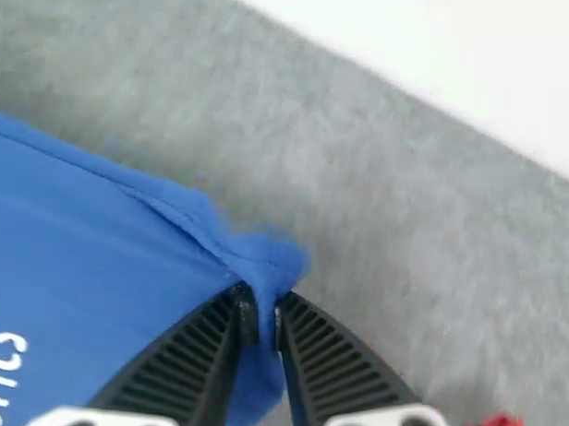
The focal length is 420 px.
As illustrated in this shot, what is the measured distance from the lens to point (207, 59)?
264 mm

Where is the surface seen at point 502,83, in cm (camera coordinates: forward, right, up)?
(30.5, 16.0, 9.5)

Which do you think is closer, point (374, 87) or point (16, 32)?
point (16, 32)

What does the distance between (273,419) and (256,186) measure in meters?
0.13

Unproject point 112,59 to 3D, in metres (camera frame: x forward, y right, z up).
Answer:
(0.242, -0.099, 0.088)

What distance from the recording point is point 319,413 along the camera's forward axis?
8.0cm

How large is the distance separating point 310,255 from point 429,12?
7.05 inches

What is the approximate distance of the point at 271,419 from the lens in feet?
0.69

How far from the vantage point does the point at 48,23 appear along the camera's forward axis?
23.4 cm

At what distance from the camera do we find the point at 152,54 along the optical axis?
25.1 centimetres

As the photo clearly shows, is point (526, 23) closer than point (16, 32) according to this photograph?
No

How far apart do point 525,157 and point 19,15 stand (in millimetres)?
369

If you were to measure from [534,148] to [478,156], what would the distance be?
54 millimetres

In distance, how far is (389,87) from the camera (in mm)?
313

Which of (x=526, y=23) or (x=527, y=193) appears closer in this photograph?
(x=526, y=23)

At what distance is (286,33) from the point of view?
0.959 feet

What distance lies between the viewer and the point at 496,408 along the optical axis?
0.27m
